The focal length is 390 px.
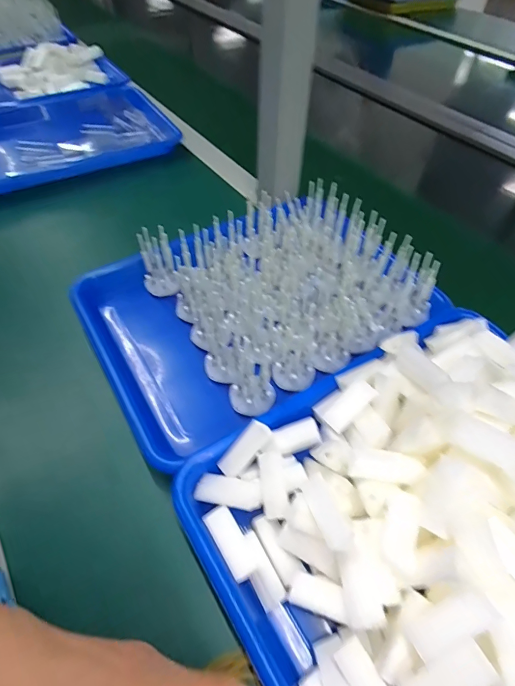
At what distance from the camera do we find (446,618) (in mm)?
202

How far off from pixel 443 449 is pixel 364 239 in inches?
10.06

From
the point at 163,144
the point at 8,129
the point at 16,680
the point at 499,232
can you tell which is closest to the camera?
the point at 16,680

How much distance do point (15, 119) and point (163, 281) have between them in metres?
0.524

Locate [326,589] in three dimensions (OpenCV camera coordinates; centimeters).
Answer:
(4.2, 14.8, 23.6)

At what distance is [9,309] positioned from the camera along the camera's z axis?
0.756 metres

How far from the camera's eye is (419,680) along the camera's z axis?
0.198 m

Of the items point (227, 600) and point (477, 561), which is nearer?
point (477, 561)

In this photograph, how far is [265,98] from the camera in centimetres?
43.3

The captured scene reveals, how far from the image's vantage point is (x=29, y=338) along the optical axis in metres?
0.814

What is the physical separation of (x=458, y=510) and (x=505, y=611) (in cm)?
4.9

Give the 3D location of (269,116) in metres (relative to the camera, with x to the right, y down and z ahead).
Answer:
(0.013, -0.255, 0.440)

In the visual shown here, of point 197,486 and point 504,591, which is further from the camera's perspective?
point 197,486

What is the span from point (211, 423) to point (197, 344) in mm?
85

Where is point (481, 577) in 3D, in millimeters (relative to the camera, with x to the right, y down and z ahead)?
(116, 122, 204)

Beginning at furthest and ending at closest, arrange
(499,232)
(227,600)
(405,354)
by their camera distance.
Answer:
(499,232)
(405,354)
(227,600)

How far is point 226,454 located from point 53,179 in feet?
1.686

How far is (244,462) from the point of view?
0.290 meters

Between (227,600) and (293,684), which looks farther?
(227,600)

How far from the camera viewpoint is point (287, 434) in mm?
300

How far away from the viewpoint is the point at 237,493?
28.4 cm

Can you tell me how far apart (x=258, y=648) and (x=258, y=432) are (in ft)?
0.438

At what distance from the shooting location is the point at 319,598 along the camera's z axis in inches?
9.24
